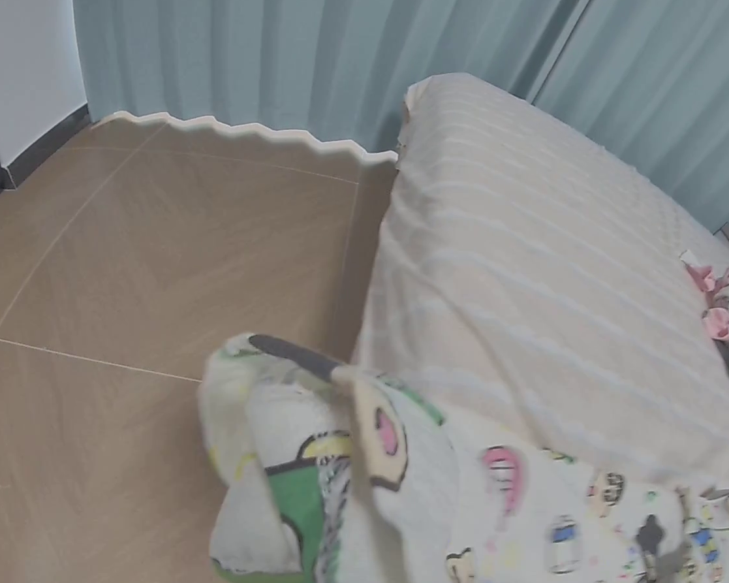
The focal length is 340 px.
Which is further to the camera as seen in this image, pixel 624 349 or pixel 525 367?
pixel 624 349

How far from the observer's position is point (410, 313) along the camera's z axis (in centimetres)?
32.3

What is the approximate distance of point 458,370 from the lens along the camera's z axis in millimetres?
253

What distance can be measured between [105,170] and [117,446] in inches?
37.60

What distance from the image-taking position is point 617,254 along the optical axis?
46.1cm

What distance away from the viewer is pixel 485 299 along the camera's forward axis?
30.8 centimetres

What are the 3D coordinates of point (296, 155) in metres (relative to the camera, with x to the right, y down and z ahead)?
(-0.245, -0.503, 1.229)

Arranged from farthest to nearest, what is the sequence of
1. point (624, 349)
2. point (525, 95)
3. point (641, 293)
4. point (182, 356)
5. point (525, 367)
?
point (525, 95)
point (182, 356)
point (641, 293)
point (624, 349)
point (525, 367)

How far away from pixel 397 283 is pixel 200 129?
1265mm

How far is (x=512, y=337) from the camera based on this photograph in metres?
0.283

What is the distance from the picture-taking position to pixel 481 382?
0.245 m

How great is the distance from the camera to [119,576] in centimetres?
34.7

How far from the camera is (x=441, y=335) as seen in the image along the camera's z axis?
28.1 centimetres

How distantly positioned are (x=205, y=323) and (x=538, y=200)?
2.193 feet

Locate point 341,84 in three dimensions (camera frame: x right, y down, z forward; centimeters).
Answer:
(-8.6, -74.0, 115.5)

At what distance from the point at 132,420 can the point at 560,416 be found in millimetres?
673

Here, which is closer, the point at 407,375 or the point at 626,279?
the point at 407,375

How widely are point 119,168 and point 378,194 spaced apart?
88.1 centimetres

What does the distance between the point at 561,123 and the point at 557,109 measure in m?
0.212

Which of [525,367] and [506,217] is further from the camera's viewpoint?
[506,217]

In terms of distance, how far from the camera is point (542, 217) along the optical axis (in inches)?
17.69

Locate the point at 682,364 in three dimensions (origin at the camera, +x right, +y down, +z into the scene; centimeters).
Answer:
(42.9, 7.4, 34.0)

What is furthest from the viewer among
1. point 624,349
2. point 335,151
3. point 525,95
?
point 335,151
